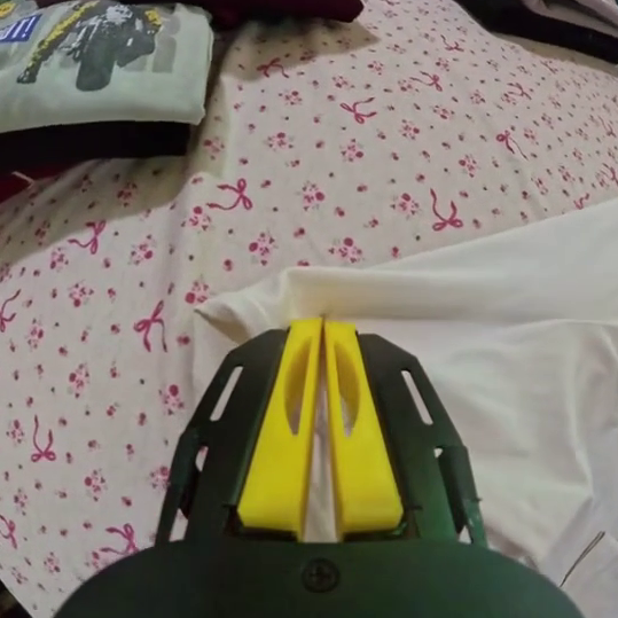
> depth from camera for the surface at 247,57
0.223 m
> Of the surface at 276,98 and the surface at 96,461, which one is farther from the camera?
the surface at 276,98
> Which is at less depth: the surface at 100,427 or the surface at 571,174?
the surface at 100,427
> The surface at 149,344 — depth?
0.169 m
